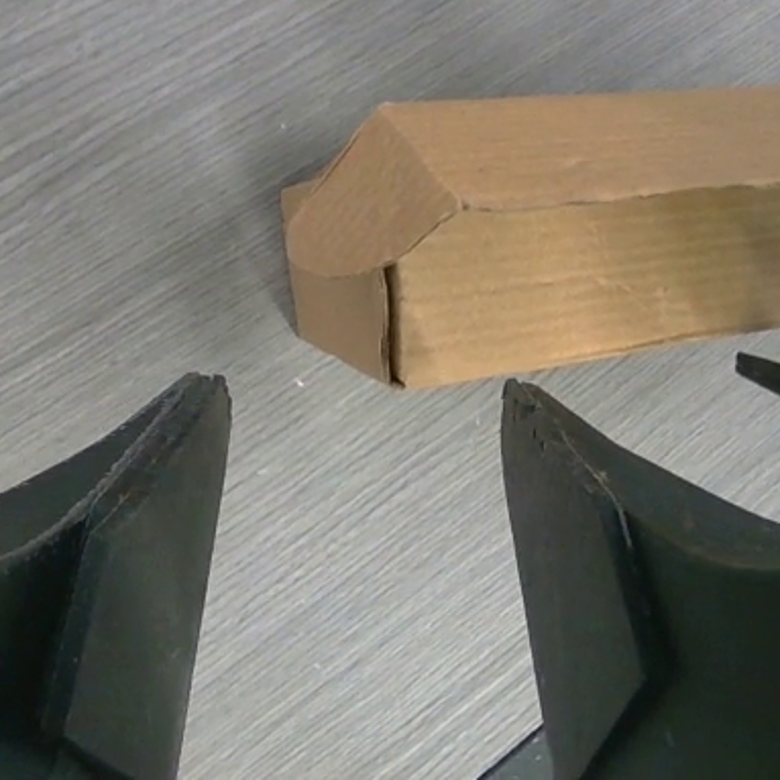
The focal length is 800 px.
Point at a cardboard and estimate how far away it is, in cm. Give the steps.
Position in the image: (512, 235)
Edge pixels: (653, 94), (664, 342)
Size in the image = √((664 - 653)² + (342 - 94)²) = 248 px
Physical size ≈ 6.2 cm
Depth = focal length · physical size / size in the image = 800 · 6.2 / 248 = 20.0 cm
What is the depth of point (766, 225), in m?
0.213
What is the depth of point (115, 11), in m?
0.240
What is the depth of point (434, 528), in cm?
29.2
